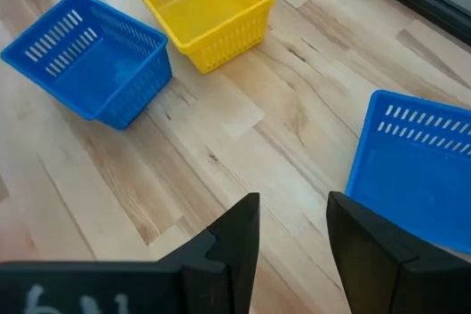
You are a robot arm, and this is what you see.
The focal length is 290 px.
Sideways, where's the blue basket at (450, 172) compared to the fingertips, in cm?

16.1 cm right

How far does the TCP still need to travel forward to reach the level of the blue basket at (450, 172), in cm?

about 15.2 cm

